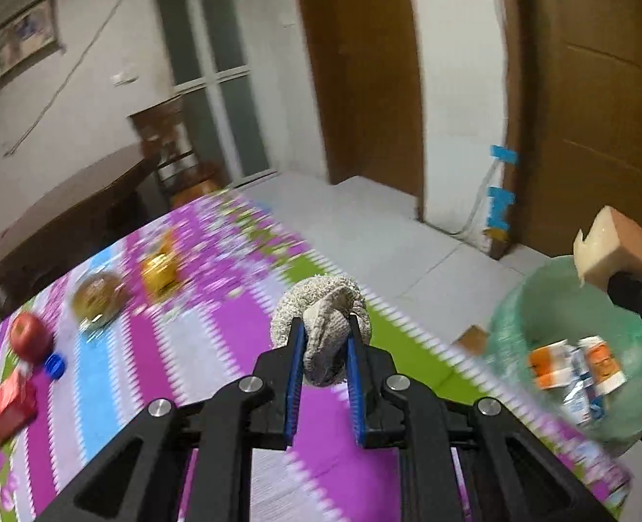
Of the pair the balled grey cloth near (323, 324) and the desk near (226, 324), the one farther out is the desk.
The distance between the camera and point (434, 410) comes out to 6.5 centimetres.
The desk near (226, 324) and the balled grey cloth near (323, 324) are 20.7 centimetres apart.
Looking through the camera, point (261, 104) is about 226.4 centimetres away.
Point (443, 261) lies at a distance from point (261, 104) of about 194.6 centimetres.
The estimated distance from point (570, 320) to point (434, 410) is 40.1 centimetres.
The estimated distance from point (304, 345) to point (284, 247) is 28.0 centimetres.
Point (570, 320) is at a depth of 30.2 centimetres.
